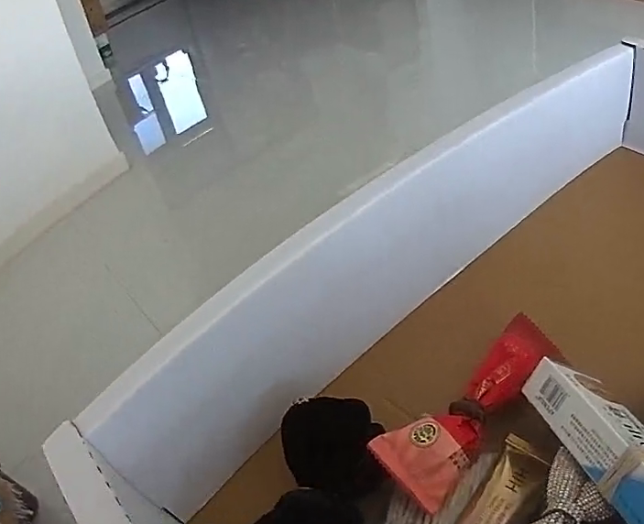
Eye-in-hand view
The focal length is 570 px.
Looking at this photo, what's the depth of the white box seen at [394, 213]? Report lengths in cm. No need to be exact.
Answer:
30
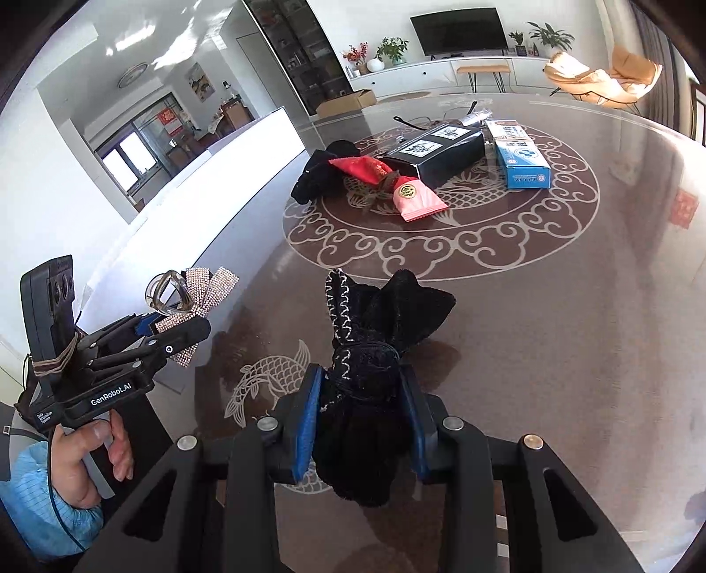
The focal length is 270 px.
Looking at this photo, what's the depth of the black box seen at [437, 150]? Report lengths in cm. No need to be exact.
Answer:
21
